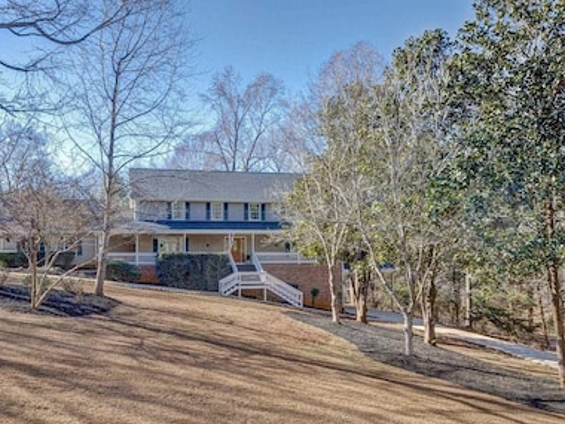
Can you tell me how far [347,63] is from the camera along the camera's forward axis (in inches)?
585

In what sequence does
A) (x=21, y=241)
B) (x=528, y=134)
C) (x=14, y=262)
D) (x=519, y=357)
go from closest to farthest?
(x=528, y=134), (x=21, y=241), (x=519, y=357), (x=14, y=262)

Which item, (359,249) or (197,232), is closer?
(359,249)

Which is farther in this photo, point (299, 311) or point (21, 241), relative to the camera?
point (299, 311)

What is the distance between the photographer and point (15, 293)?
10.2 metres

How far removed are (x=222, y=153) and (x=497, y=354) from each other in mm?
30273

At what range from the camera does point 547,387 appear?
960cm

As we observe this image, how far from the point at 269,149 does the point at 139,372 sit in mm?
31455

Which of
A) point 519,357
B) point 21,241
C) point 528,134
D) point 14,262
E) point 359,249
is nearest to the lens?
point 528,134

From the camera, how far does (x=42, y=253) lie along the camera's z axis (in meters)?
25.6

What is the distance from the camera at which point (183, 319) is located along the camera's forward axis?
1093cm

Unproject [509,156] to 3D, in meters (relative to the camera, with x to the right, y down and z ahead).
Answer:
(4.11, -0.97, 8.96)

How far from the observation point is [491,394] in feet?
27.1

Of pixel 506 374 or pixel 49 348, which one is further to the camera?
pixel 506 374

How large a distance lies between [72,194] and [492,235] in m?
10.9

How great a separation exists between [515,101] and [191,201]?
20895 millimetres

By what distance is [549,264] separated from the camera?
8920 millimetres

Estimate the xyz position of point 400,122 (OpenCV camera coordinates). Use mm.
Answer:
(2555, -1931, 10598)

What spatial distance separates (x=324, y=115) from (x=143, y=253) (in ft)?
46.8

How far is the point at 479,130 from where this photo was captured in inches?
365

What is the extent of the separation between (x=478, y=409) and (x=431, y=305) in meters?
7.57

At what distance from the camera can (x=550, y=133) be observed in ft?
29.0

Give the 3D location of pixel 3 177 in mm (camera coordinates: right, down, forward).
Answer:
(-8339, -1023, 12821)
